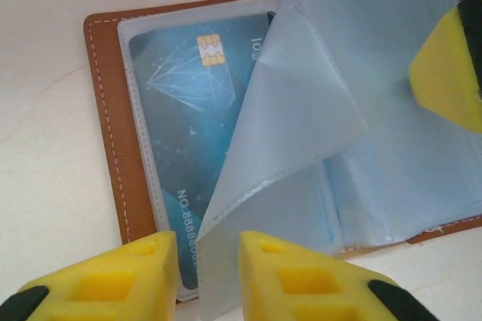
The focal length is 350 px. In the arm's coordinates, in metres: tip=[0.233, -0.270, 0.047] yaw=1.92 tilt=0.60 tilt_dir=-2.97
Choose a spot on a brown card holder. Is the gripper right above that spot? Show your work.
Brown card holder: pixel (136, 221)
Going straight down, the gripper lands at: (198, 230)
Offset right in the image ≈ -0.022 m
Offset up in the image ≈ 0.003 m
Image right, in the arm's axes = (cos(yaw), sin(yaw)) = (cos(1.92), sin(1.92)) = (-0.342, 0.940)
Image up, in the arm's axes = (-sin(yaw), cos(yaw)) = (-0.940, -0.342)
Move = offset right · image right + offset up · image up = -0.022 · (-0.342, 0.940) + 0.003 · (-0.940, -0.342) = (0.005, -0.022) m
New position = tip + move = (0.233, -0.270) + (0.005, -0.022) = (0.238, -0.292) m
Length of the move = √(0.005² + (-0.022)²) = 0.023 m
Lined up (within 0.02 m)? 0.023 ≥ 0.02, so no
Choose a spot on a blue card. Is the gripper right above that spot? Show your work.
Blue card: pixel (193, 68)
Going straight down, the gripper lands at: (198, 230)
Offset right in the image ≈ -0.002 m
Offset up in the image ≈ 0.059 m
Image right, in the arm's axes = (cos(yaw), sin(yaw)) = (cos(1.92), sin(1.92)) = (-0.342, 0.940)
Image up, in the arm's axes = (-sin(yaw), cos(yaw)) = (-0.940, -0.342)
Move = offset right · image right + offset up · image up = -0.002 · (-0.342, 0.940) + 0.059 · (-0.940, -0.342) = (-0.055, -0.022) m
New position = tip + move = (0.233, -0.270) + (-0.055, -0.022) = (0.178, -0.292) m
Length of the move = √((-0.055)² + (-0.022)²) = 0.059 m
Lined up (within 0.02 m)? 0.059 ≥ 0.02, so no
